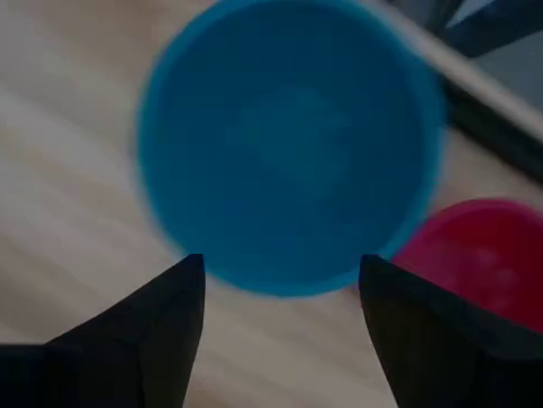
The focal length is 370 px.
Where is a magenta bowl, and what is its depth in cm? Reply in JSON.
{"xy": [496, 266], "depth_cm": 25.0}
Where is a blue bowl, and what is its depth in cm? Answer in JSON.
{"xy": [286, 147], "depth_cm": 24.5}
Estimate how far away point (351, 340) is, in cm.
26.6
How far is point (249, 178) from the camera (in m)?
0.239
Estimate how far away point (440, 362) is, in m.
0.069
